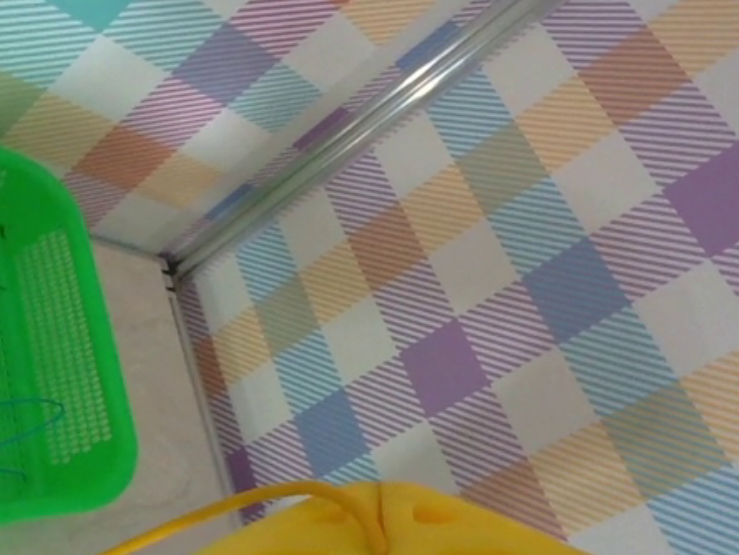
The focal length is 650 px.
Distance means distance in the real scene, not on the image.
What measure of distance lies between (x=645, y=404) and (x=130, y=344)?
1.935ft

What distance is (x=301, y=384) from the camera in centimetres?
86.9

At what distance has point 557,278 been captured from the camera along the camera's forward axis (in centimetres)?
72.0

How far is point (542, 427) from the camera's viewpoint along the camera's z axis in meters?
0.698

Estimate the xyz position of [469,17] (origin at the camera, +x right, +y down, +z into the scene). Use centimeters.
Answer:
(12.2, -31.9, 79.3)

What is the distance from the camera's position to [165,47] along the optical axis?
665 mm

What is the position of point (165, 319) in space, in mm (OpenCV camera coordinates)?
(-274, 57, 879)

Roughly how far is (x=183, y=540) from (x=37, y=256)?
340 millimetres

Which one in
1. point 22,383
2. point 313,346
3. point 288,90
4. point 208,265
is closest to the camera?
point 22,383

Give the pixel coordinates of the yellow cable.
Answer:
[176,525]

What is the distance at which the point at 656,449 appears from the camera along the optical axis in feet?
2.089

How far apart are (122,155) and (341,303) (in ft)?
1.065

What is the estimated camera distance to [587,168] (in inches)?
28.47

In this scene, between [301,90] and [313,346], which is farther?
[313,346]

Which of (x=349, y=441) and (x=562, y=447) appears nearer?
(x=562, y=447)

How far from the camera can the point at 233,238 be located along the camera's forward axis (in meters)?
0.957

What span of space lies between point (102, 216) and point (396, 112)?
0.407 metres

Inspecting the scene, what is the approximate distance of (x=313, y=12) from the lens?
0.699 metres
